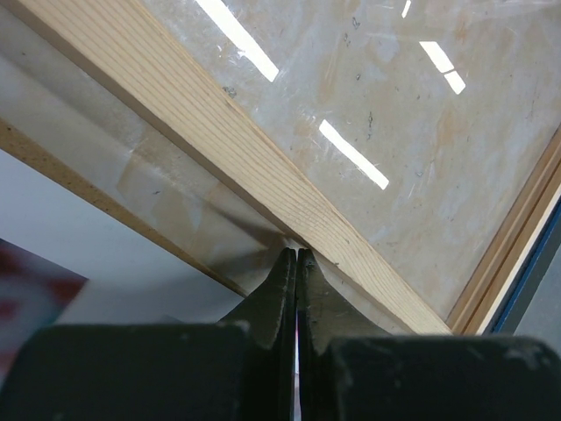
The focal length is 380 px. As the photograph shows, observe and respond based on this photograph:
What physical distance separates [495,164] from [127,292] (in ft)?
0.785

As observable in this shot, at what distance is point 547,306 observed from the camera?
444 mm

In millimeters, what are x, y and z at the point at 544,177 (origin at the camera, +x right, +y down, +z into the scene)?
(211, -26, 290)

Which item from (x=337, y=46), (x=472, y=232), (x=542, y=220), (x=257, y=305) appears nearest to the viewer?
(x=257, y=305)

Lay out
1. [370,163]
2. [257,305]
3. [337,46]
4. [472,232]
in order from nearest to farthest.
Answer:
1. [257,305]
2. [337,46]
3. [370,163]
4. [472,232]

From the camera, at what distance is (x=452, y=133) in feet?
0.661

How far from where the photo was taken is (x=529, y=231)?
0.916 ft

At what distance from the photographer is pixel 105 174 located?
0.330 ft

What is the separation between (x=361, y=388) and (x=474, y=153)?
229mm

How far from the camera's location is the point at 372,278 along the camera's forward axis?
16.9 cm

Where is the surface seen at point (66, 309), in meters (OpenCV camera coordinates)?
(-0.057, 0.026, 0.102)

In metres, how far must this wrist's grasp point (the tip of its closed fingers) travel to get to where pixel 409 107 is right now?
0.088

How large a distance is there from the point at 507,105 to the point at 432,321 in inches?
5.64

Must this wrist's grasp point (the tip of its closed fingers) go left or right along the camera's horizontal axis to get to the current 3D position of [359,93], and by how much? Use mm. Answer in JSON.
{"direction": "right", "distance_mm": 25}

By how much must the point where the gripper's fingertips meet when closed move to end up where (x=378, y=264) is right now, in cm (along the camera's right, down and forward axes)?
(3.8, 0.5, 2.1)

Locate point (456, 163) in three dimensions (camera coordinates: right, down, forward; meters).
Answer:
(0.102, -0.027, 0.214)

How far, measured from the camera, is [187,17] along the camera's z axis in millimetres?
102

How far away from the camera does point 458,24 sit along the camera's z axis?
0.175 meters

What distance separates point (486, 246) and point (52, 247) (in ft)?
0.931

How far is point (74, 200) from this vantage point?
96 mm

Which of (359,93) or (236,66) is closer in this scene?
(236,66)

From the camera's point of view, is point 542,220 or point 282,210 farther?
point 542,220

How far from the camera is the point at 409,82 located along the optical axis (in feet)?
0.545

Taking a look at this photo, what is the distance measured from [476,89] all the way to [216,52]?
0.159 metres

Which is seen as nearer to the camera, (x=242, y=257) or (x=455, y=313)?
(x=242, y=257)

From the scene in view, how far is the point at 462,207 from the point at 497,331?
0.603ft

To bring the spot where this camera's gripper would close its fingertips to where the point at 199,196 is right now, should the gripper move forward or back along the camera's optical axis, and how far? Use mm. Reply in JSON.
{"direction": "back", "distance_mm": 29}
